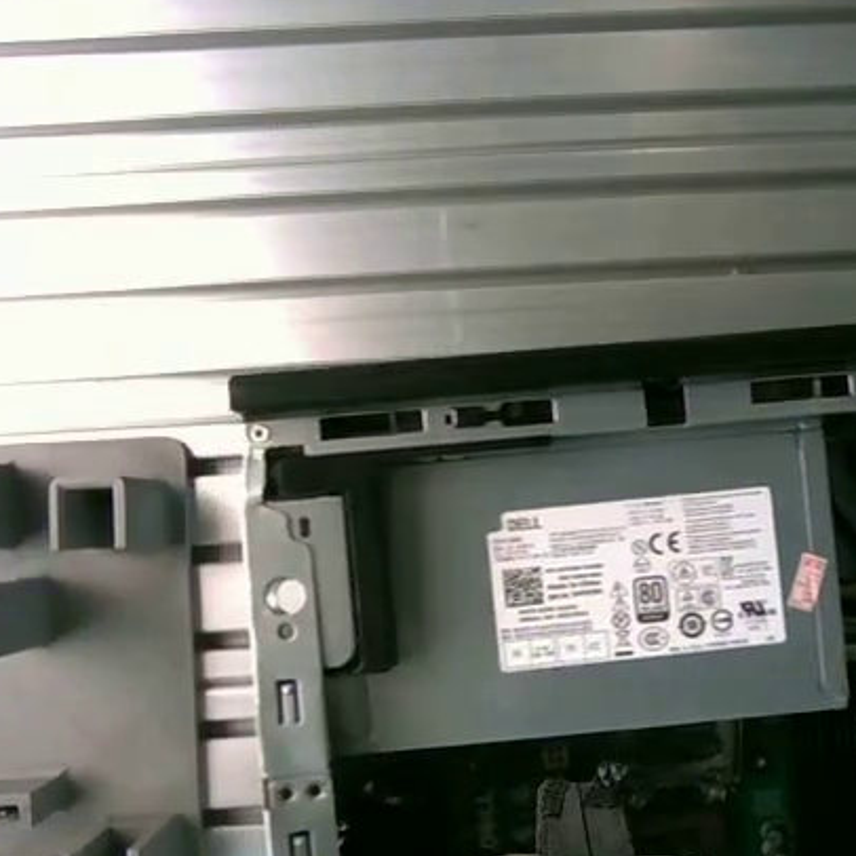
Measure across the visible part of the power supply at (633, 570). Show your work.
Physical size: about 12.7 cm
Endpoints: (359, 597), (831, 552)
Size in the image = sqrt((831 - 359)^2 + (597 - 552)^2) = 474 px
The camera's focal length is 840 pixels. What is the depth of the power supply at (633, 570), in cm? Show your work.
Distance = focal length * physical size / size in the image = 840 * 12.7 / 474 = 22.5 cm
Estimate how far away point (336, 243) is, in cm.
38.5
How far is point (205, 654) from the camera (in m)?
0.378
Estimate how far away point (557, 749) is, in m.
0.354
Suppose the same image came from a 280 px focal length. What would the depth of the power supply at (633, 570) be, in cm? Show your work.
Distance = focal length * physical size / size in the image = 280 * 12.7 / 474 = 7.5 cm
